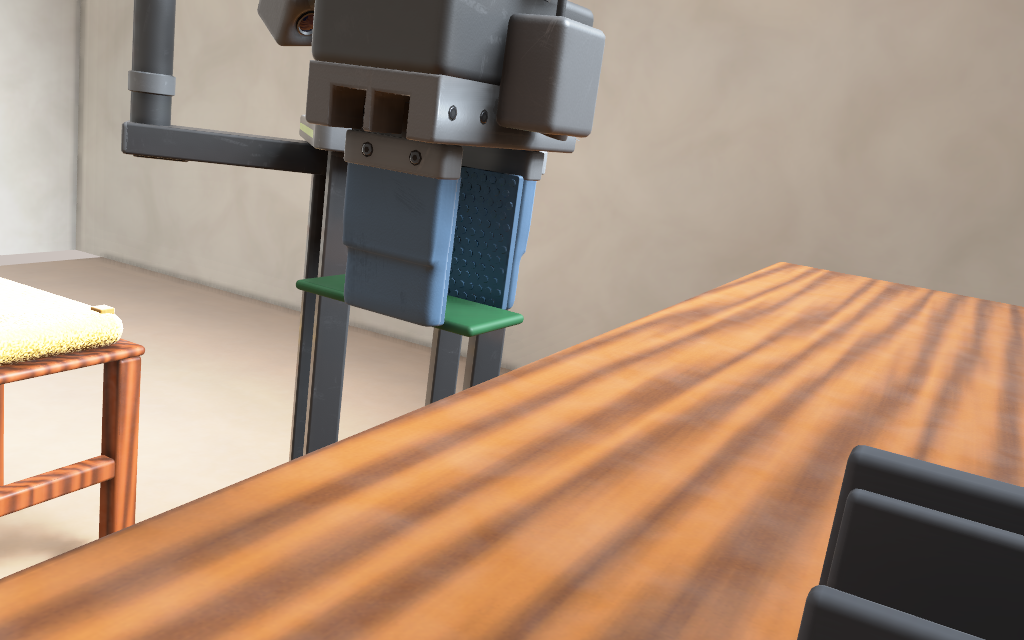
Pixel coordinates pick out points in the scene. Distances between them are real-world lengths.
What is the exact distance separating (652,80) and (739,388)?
247.7 centimetres

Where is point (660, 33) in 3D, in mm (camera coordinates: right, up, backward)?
(496, 957, -2914)

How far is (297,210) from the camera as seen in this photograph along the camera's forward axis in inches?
147.27

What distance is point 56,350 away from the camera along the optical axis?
4.837 feet

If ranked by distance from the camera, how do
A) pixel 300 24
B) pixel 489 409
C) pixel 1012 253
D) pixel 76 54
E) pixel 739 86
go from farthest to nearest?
pixel 76 54, pixel 739 86, pixel 1012 253, pixel 489 409, pixel 300 24

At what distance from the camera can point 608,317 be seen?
3142 mm

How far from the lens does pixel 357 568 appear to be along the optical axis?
0.33 m

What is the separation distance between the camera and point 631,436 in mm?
511

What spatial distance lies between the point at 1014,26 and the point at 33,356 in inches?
101.49

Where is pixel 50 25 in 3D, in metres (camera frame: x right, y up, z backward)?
(-2.157, 1.377, -4.078)

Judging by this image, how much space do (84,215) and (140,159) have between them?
0.51 m

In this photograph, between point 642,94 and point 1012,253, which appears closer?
point 1012,253

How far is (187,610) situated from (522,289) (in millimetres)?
3012

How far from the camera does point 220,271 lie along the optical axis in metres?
4.00

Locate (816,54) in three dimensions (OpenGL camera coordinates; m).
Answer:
(0.942, 0.821, -2.699)

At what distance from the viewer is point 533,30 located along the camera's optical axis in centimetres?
27.3

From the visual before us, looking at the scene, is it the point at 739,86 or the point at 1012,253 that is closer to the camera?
the point at 1012,253

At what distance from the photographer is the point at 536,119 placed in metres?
0.28

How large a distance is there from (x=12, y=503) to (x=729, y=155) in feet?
7.40

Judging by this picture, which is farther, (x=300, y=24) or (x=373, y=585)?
(x=300, y=24)

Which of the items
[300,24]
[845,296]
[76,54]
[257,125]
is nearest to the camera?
[300,24]

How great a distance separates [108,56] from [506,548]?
4.45m

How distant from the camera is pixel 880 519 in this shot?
6.96 inches
